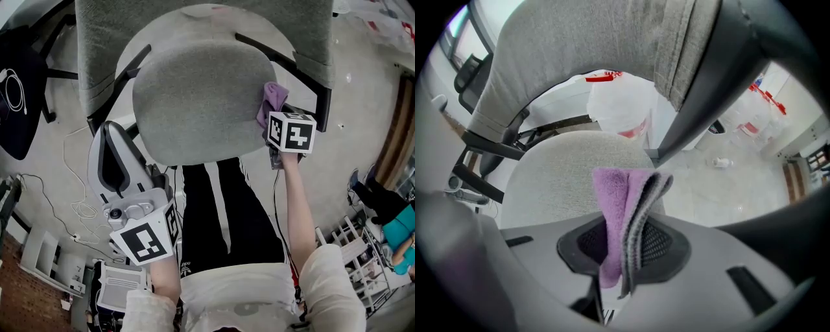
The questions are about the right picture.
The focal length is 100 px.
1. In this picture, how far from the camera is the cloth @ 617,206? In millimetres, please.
82 millimetres
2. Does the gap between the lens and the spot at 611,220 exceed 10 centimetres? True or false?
false
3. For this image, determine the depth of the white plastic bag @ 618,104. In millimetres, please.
352 millimetres
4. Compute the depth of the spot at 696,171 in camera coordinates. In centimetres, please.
56.8 centimetres
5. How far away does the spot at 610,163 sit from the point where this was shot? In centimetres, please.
17.2 centimetres
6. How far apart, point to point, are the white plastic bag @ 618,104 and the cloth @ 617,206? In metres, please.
0.383 metres
